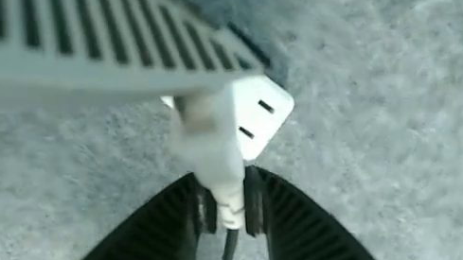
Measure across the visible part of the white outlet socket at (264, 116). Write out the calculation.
True size ≈ 2.8 cm
Endpoints: (260, 76), (268, 143)
Size in pixels = √((268 − 260)² + (143 − 76)²) = 67 px
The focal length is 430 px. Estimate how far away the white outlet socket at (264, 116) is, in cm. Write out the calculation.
Distance = focal length × true size / size in pixels = 430 × 2.8 / 67 = 18.0 cm
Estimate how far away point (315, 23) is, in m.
0.172
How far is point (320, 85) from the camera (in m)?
0.178
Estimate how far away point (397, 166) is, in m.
0.187
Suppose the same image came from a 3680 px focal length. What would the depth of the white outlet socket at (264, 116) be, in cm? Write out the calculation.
Distance = focal length × true size / size in pixels = 3680 × 2.8 / 67 = 153.8 cm
